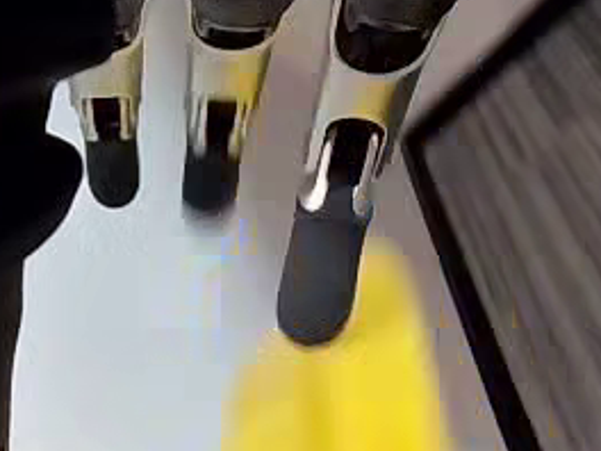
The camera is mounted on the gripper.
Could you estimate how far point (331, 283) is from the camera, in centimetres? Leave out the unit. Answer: 15.5
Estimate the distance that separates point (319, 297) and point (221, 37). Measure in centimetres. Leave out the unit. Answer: 5.8
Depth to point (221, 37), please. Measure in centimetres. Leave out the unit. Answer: 13.9
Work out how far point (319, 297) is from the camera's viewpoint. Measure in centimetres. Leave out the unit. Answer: 15.6
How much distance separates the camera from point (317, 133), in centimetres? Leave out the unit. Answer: 15.0
